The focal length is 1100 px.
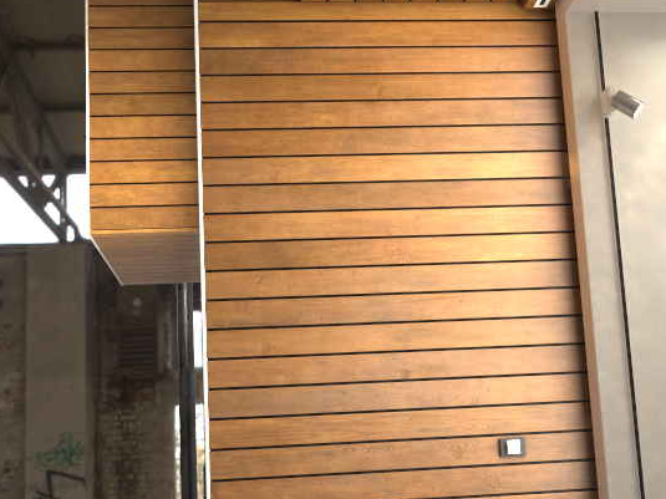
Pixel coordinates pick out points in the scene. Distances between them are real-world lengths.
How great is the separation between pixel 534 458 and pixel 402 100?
1.80m

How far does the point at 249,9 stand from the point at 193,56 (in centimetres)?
125

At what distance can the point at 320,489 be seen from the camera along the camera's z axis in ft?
16.0

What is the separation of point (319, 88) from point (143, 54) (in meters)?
1.64

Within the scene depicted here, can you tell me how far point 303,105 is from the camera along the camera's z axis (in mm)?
5239

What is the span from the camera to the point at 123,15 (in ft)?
21.4

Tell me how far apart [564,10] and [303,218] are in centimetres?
160

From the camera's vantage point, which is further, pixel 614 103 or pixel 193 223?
pixel 193 223

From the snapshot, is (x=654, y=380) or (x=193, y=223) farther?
(x=193, y=223)

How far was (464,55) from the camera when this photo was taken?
5349 mm

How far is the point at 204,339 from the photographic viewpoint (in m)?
4.97

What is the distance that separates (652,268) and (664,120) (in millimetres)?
721

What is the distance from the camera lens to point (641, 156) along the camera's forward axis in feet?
16.7

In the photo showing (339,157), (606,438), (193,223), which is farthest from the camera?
(193,223)

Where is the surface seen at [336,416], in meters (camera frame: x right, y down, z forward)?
(0.02, 0.75, 4.94)

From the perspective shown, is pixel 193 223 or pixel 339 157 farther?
pixel 193 223

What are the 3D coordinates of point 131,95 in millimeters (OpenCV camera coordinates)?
(-1153, -884, 6424)

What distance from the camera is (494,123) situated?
528cm

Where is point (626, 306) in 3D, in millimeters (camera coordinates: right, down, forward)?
(1337, 260, 4949)

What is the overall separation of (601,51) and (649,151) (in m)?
0.52

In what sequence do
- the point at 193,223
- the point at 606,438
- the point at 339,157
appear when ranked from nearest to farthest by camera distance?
the point at 606,438 < the point at 339,157 < the point at 193,223

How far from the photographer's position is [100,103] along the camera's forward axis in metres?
6.40

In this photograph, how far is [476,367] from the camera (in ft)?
16.5
